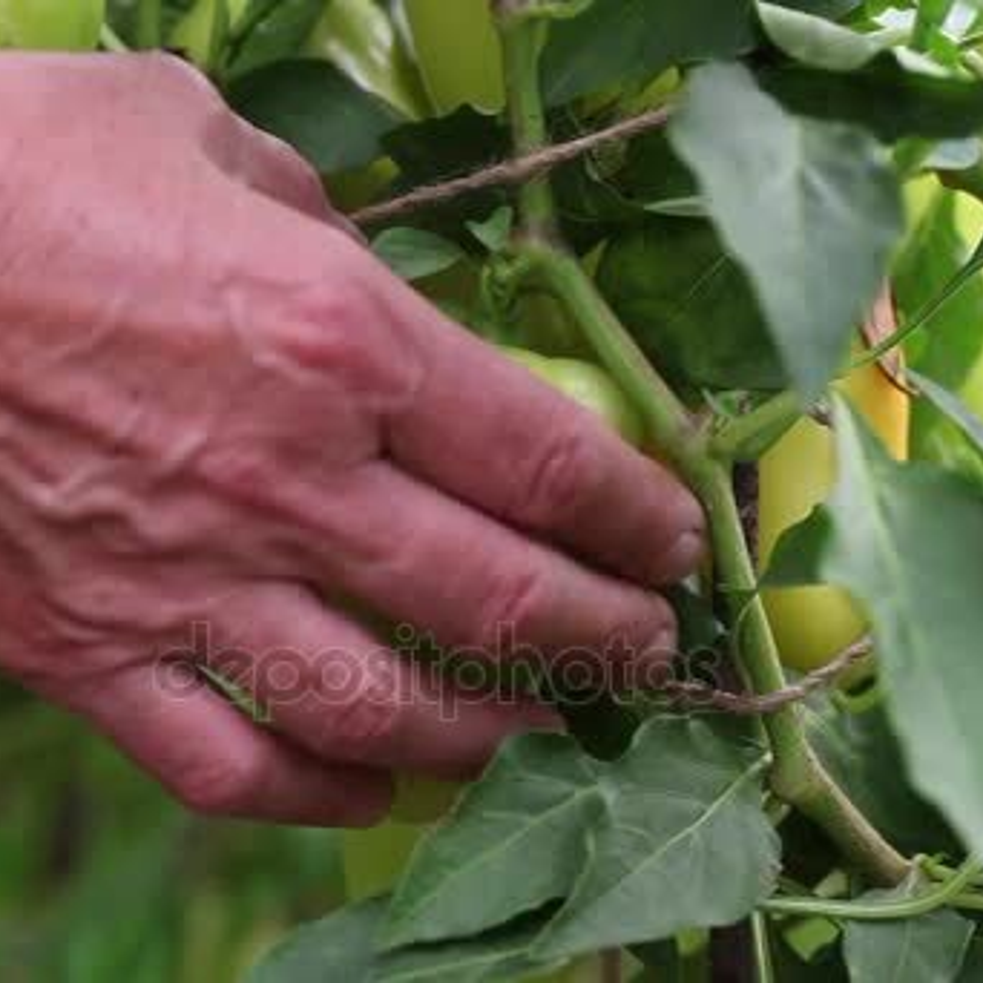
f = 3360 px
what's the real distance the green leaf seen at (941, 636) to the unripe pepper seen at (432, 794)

17.5 cm

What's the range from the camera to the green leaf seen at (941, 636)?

50.7 cm

